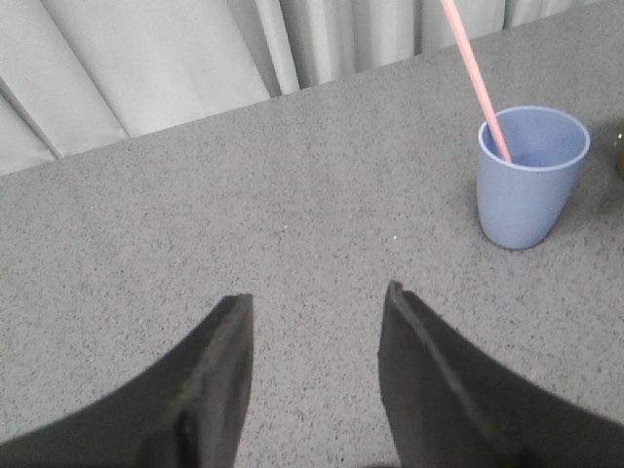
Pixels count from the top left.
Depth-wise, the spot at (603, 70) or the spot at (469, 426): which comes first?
Closer: the spot at (469, 426)
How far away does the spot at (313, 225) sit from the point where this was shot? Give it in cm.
I'd estimate 48.2 cm.
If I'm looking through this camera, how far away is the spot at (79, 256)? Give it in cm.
50.3 cm from the camera.
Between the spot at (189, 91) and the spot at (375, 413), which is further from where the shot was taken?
That would be the spot at (189, 91).
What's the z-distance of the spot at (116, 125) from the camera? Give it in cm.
Estimated at 62.9 cm.
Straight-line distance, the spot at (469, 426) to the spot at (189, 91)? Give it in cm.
About 61.2 cm.
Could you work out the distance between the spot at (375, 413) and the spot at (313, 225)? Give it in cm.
My estimate is 19.5 cm.
